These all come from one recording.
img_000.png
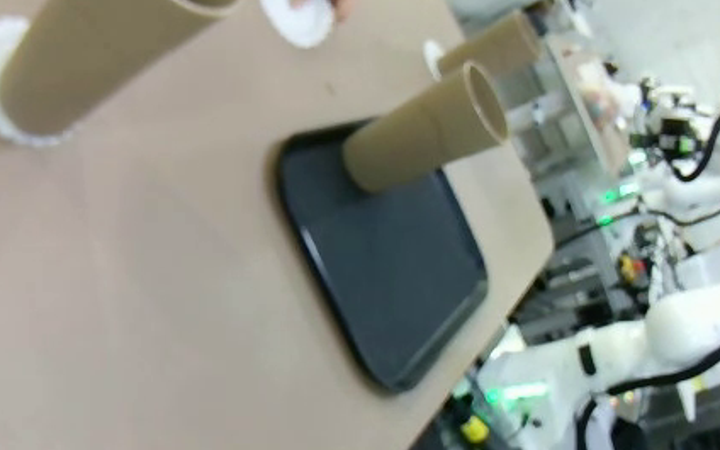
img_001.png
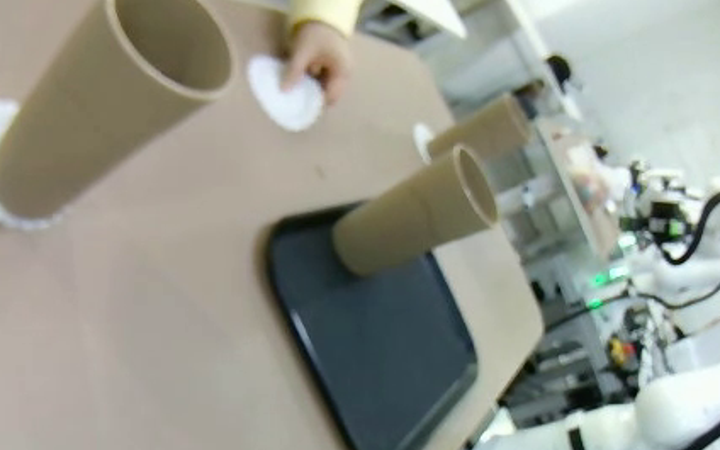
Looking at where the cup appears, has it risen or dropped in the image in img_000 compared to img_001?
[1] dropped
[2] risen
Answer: 2
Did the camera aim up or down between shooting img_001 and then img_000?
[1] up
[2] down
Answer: 2
